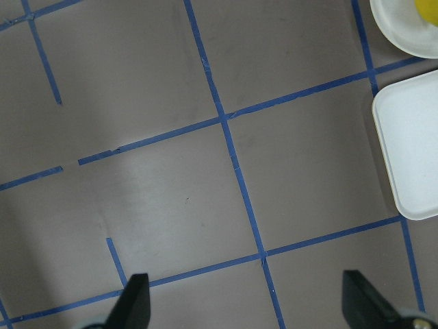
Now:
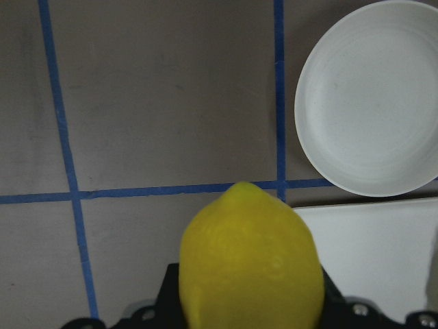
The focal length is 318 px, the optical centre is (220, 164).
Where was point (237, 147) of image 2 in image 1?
[332, 51]
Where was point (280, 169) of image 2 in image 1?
[368, 61]
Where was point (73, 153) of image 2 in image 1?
[217, 86]
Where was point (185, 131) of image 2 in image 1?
[291, 50]
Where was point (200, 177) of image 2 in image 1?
[309, 82]
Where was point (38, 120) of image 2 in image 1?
[190, 69]
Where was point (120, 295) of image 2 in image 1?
[267, 189]
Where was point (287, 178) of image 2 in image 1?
[374, 66]
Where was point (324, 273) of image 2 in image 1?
on the gripper
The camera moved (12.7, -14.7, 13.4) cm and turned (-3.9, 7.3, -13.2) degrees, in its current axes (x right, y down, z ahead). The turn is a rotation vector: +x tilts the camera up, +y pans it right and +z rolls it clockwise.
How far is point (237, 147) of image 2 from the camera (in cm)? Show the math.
In image 1: (332, 51)
Lens distortion: small
Corrected for the turn = (332, 51) rotated by (3.9, -7.3, 13.2) degrees = (315, 55)
Shift in y = 55 - 147 = -92 px
Pixels from centre = 55 - 164 = -109 px
Depth = (focal length · move down - pixels from centre · move ahead) / shift = (318 · (-14.7) - (-109) · 13.4) / (-92) = (-4674.6 - (-1460.6)) / (-92) = -3214 / (-92) = 34.9 cm
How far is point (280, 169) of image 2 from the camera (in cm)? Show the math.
In image 1: (368, 61)
Lens distortion: small
Corrected for the turn = (368, 61) rotated by (3.9, -7.3, 13.2) degrees = (345, 74)
Shift in y = 74 - 169 = -95 px
Pixels from centre = 74 - 164 = -90 px
Depth = (focal length · move down - pixels from centre · move ahead) / shift = (318 · (-14.7) - (-90) · 13.4) / (-95) = (-4674.6 - (-1206)) / (-95) = -3468.6 / (-95) = 36.5 cm
